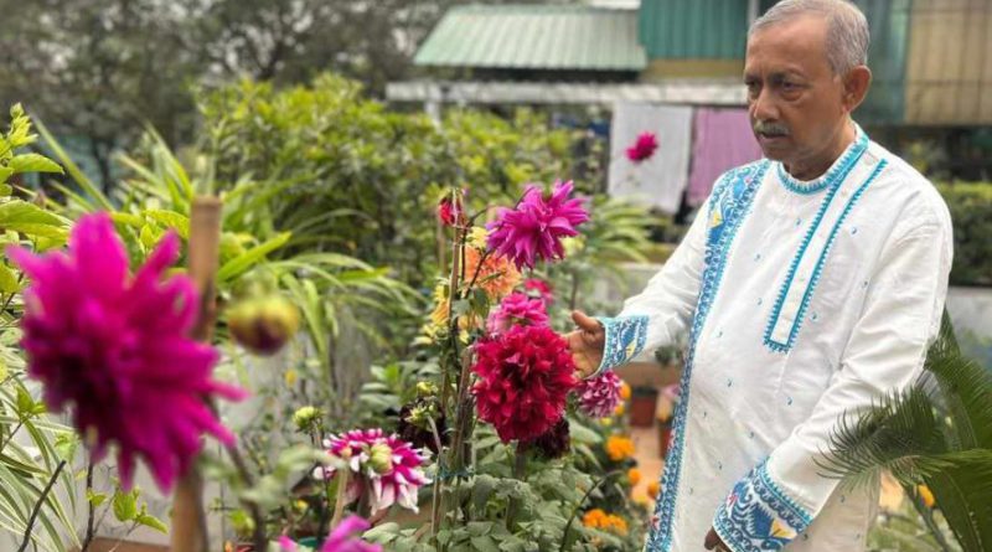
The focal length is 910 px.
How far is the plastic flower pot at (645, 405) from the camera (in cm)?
505.5
